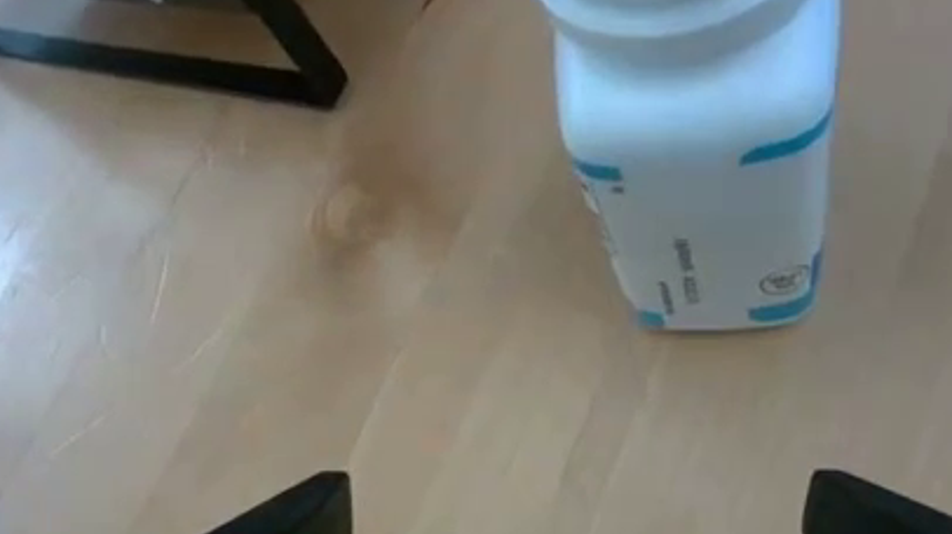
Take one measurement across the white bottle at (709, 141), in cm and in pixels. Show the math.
Real size: about 3.4 cm
Endpoints: (563, 141), (831, 141)
Apparent size = 831 - 563 = 268 px
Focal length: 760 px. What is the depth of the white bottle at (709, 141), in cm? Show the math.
Depth = focal length * real size / apparent size = 760 * 3.4 / 268 = 9.6 cm
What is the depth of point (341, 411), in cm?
17.1
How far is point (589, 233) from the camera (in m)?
0.169
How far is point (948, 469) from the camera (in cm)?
12.7
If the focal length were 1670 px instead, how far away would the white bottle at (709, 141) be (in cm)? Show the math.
Depth = focal length * real size / apparent size = 1670 * 3.4 / 268 = 21.2 cm
